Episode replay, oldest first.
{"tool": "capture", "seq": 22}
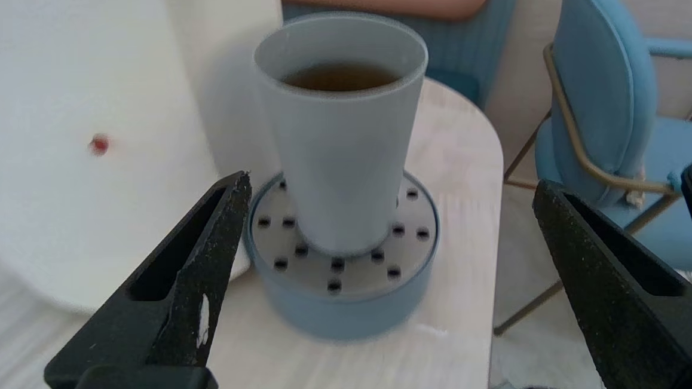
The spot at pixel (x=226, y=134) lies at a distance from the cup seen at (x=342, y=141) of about 7 cm.
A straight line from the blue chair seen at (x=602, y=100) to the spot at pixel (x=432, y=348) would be 58 cm long.
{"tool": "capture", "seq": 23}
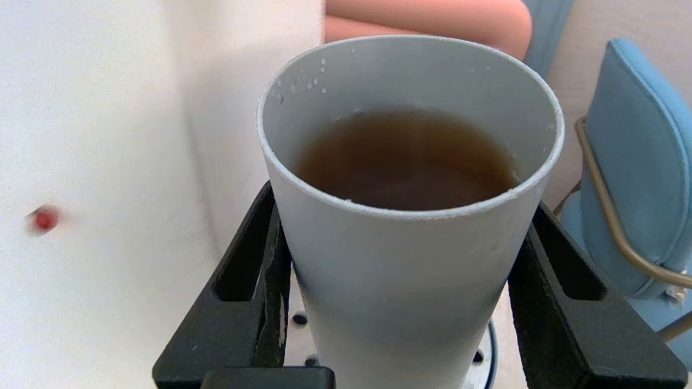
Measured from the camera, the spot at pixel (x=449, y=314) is 8 cm away.
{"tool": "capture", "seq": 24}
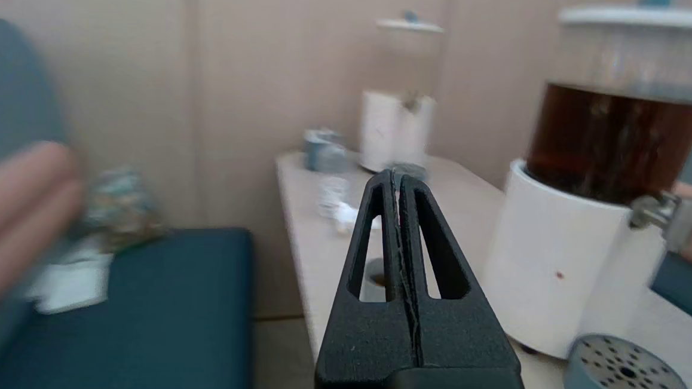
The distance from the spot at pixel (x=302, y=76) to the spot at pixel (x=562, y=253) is 101 cm.
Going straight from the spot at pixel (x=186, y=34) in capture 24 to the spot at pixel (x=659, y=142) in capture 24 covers 116 cm.
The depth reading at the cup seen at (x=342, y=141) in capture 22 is 17 cm.
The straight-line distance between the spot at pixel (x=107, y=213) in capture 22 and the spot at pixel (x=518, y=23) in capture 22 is 115 cm.
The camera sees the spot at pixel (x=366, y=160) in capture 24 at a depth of 119 cm.
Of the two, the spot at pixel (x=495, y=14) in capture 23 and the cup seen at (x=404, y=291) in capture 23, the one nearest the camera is the cup seen at (x=404, y=291) in capture 23.
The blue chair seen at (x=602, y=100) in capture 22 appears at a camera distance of 61 cm.
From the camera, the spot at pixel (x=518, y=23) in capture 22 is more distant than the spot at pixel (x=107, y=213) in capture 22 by 86 cm.
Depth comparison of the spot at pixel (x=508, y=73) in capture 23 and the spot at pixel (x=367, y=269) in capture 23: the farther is the spot at pixel (x=508, y=73) in capture 23.
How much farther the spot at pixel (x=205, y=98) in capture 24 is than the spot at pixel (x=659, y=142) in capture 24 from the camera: 80 cm.
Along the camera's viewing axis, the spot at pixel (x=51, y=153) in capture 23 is 10 cm out.
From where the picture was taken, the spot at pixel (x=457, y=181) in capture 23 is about 12 cm away.
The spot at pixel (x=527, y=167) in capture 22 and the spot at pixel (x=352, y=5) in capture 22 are 78 cm apart.
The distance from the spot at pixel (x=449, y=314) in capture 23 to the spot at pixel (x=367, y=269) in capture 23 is 2 cm.
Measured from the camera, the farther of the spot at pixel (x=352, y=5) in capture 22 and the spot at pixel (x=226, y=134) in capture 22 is the spot at pixel (x=352, y=5) in capture 22.
